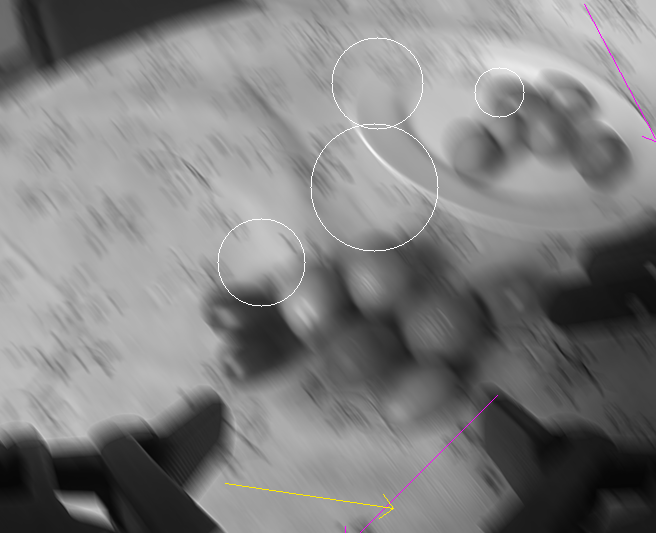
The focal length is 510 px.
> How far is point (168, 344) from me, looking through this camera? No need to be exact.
~21 centimeters
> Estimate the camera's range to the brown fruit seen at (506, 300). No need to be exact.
~19 centimeters
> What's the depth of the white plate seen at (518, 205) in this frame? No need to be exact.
~24 centimeters
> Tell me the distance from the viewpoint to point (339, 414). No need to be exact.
~19 centimeters
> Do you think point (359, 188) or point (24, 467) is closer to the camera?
Point (24, 467)
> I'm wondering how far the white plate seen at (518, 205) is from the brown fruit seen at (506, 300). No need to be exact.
~7 centimeters
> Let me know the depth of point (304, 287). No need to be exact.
~20 centimeters
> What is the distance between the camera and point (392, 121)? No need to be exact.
~28 centimeters
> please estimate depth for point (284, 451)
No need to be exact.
~18 centimeters
